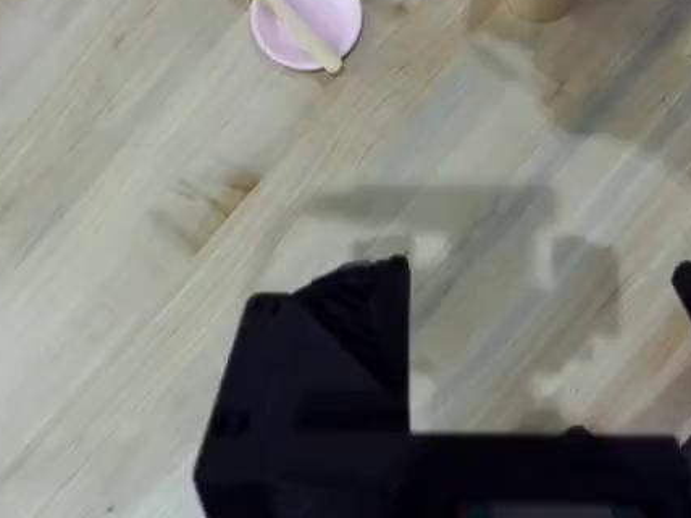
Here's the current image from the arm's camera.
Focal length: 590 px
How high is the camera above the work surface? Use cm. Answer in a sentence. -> The camera is 43.0 centimeters above the work surface.
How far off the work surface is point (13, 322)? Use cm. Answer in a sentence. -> Measured up from the work surface, point (13, 322) is at 0.0 centimeters.
